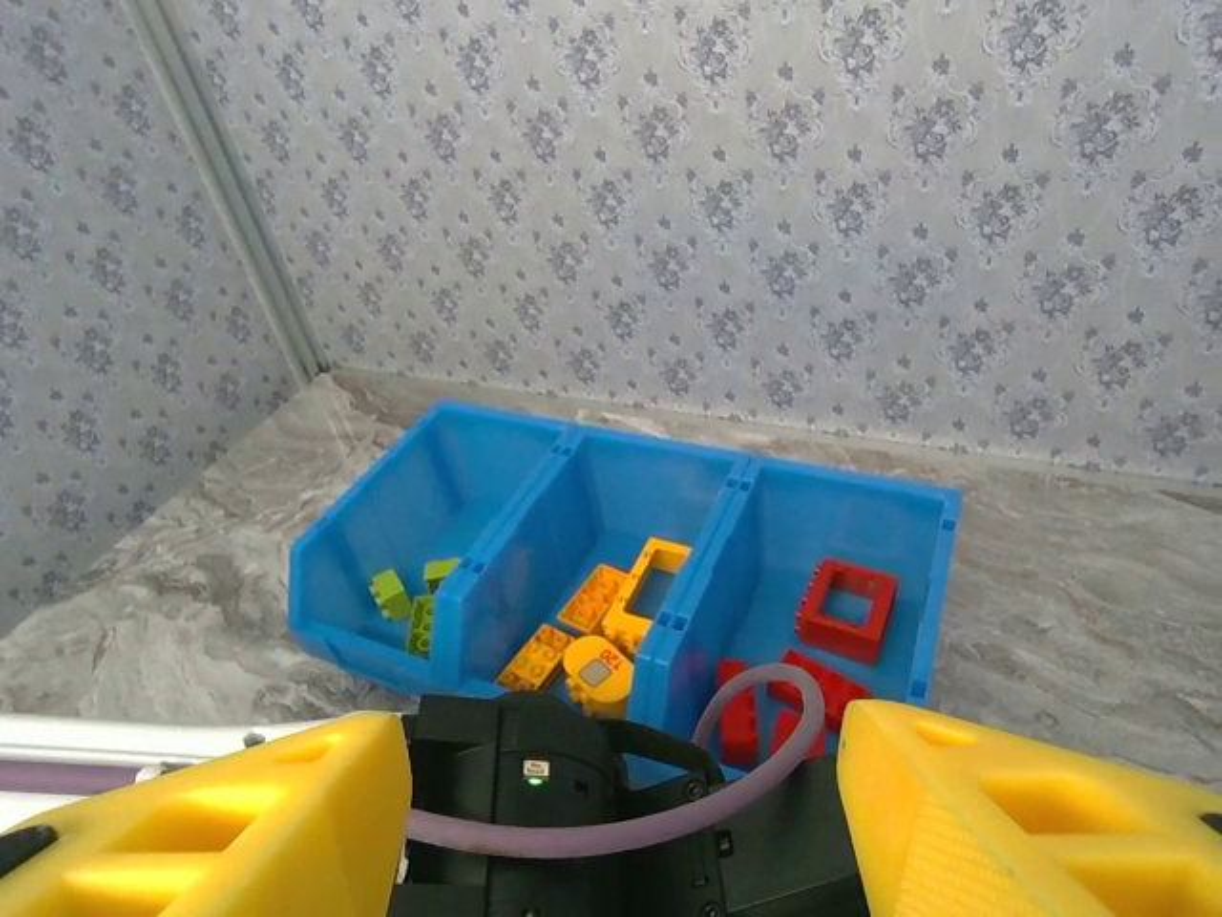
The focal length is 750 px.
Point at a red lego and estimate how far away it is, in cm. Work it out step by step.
Position in the image: (854, 640)
Edge pixels: (833, 652), (858, 566)
Size in pixels = sqrt((858 - 833)^2 + (652 - 566)^2) = 90 px
Real size ≈ 7.0 cm
Distance from the camera = focal length * real size / size in pixels = 750 * 7.0 / 90 = 58.3 cm
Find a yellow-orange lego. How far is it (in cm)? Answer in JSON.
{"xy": [592, 600], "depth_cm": 60.2}
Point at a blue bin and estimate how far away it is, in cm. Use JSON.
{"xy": [434, 497], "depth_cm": 69.6}
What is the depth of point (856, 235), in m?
0.652
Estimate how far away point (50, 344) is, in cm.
74.8
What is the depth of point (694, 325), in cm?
77.4
